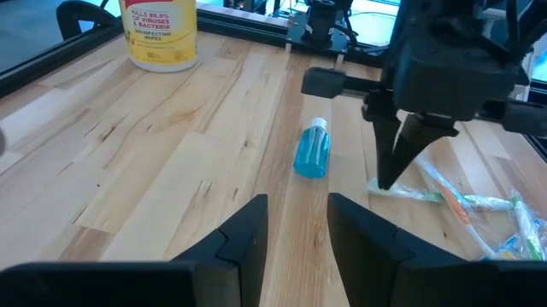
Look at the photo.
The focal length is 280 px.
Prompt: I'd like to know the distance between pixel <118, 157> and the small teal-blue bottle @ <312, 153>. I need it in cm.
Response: 20.7 centimeters

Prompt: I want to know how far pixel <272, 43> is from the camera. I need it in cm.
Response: 57.0 centimeters

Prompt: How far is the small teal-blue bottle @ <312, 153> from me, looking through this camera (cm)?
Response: 31.0 centimeters

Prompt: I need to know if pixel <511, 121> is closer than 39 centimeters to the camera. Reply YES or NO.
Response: YES

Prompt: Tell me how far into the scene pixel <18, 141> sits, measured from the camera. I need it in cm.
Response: 28.5 centimeters

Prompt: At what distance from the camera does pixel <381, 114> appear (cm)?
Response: 22.4 centimeters

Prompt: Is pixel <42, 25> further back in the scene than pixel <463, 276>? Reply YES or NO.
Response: YES

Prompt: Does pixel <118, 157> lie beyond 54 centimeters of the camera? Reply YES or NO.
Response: NO

